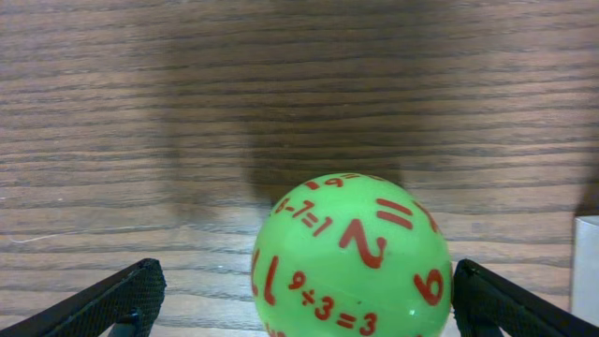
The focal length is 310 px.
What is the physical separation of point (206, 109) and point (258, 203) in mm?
47

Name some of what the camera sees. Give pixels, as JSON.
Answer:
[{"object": "container", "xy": [586, 267]}]

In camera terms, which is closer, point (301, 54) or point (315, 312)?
point (315, 312)

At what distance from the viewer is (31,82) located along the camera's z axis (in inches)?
5.12

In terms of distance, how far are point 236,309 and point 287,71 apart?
0.112 metres

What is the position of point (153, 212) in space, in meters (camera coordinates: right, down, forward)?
(-0.068, 0.020, 0.137)

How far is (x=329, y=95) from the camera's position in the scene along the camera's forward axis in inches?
5.10

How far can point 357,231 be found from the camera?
0.268 feet

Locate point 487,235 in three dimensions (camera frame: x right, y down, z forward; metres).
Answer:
(0.084, 0.030, 0.137)

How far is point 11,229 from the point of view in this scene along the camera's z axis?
5.48 inches

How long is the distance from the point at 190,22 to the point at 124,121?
5.1 centimetres

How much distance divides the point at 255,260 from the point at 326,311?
0.090 feet

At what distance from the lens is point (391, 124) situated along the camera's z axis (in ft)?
0.430

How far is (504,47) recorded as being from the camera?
0.126 m

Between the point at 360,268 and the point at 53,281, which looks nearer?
the point at 360,268

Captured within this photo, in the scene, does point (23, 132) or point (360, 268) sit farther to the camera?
point (23, 132)

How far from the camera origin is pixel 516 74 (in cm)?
12.8

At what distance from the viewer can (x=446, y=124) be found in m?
0.131
